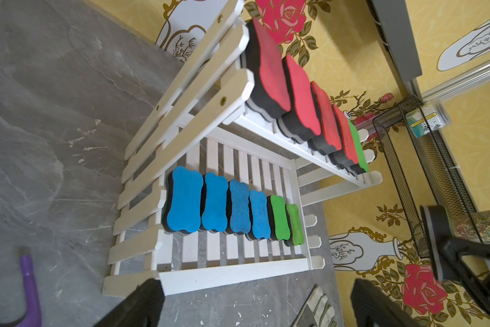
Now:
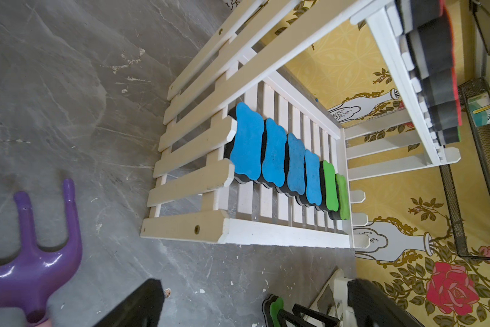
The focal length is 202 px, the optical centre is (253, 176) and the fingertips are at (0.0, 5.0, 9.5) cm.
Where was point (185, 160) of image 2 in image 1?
[137, 219]
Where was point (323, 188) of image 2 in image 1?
[272, 221]
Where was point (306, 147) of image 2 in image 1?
[254, 185]
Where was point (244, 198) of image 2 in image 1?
[189, 248]
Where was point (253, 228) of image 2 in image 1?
[196, 275]
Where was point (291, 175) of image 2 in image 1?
[235, 218]
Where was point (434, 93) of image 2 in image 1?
[320, 148]
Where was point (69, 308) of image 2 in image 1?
out of view
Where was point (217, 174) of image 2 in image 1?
[150, 239]
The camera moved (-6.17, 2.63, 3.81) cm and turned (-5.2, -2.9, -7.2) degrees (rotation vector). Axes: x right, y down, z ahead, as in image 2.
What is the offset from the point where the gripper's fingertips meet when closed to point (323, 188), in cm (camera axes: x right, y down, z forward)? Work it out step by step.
Same point in image 1: (272, 221)
Lens distortion: small
Without the rotation = (272, 221) rotated by (5.2, 2.9, 7.2) degrees = (277, 205)
Disparity in x = 277 − 323 = -46 px
Pixels from centre = 277 − 253 = 24 px
Depth = (focal length × move right − pixels from centre × move ahead) / disparity = (202 × (-6.17) − 24 × 3.81) / (-46) = (-1246.34 − 91.44) / (-46) = -1337.78 / (-46) = 29.1 cm
Right of the camera = (x − centre x) × depth / focal length = (323 − 253) × 29.1 / 202 = 10.1 cm
Down from the camera = (y − centre y) × depth / focal length = (188 − 176) × 29.1 / 202 = 1.7 cm
From the fingertips = (right, down, depth) − fingertips = (10.1, 1.7, 29.1) − (0.0, 5.0, 9.5) = (10.1, -3.3, 19.6) cm
Between the fingers? no
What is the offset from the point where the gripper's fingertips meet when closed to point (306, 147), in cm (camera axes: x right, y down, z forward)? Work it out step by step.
Same point in image 1: (254, 185)
Lens distortion: small
Without the rotation = (254, 185) rotated by (5.2, 2.9, 7.2) degrees = (264, 167)
Disparity in x = 264 − 306 = -42 px
Pixels from centre = 264 − 253 = 11 px
Depth = (focal length × move right − pixels from centre × move ahead) / disparity = (202 × (-6.17) − 11 × 3.81) / (-42) = (-1246.34 − 41.91) / (-42) = -1288.25 / (-42) = 30.7 cm
Right of the camera ≈ 7.9 cm
Down from the camera ≈ -4.1 cm
From the fingertips = (right, down, depth) − fingertips = (7.9, -4.1, 30.7) − (0.0, 5.0, 9.5) = (7.9, -9.1, 21.2) cm
Between the fingers? no
